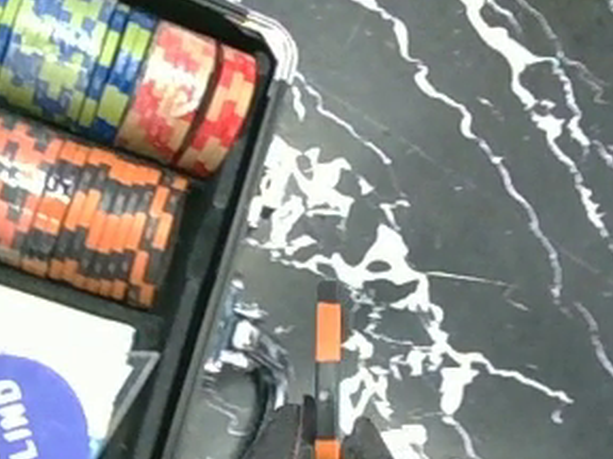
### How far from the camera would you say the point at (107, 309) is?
265 mm.

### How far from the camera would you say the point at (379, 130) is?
334 mm.

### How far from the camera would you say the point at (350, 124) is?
331 mm.

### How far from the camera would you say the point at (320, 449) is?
127 mm.

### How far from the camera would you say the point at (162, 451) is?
253 mm.

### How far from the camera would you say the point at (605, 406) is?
338 mm.

